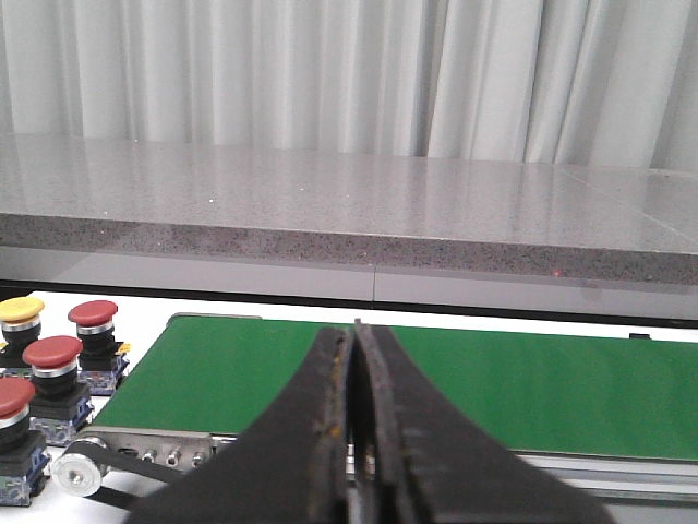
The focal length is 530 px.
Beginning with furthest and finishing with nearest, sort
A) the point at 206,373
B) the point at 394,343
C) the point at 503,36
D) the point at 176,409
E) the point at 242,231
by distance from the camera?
the point at 503,36 > the point at 242,231 > the point at 206,373 > the point at 176,409 > the point at 394,343

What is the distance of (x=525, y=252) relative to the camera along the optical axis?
61.7cm

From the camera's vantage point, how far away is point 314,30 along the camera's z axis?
1.02 meters

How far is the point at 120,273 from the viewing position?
656 millimetres

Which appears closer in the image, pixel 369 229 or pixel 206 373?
pixel 206 373

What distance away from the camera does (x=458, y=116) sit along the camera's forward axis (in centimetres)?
105.9

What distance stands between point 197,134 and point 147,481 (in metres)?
0.92

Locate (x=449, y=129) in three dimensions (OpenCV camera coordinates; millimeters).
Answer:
(199, -216, 1066)

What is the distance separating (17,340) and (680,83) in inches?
46.56

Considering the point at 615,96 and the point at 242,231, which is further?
the point at 615,96

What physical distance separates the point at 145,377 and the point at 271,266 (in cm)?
28.2

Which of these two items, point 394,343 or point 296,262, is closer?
point 394,343

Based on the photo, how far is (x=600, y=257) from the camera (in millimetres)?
613

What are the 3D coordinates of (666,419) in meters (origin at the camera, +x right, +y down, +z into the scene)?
(0.204, 0.117, 0.347)

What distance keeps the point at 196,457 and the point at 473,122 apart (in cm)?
90.0

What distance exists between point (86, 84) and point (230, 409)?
946 millimetres

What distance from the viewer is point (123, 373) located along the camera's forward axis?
47.8 centimetres

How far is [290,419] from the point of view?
0.253ft

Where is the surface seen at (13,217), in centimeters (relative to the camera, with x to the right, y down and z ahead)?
(-39.6, -2.4, 63.5)

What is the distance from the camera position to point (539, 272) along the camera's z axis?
0.62 meters

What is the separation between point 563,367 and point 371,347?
347mm

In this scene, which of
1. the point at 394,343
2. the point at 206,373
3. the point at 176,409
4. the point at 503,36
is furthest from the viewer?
the point at 503,36

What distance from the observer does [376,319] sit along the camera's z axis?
2.049 feet
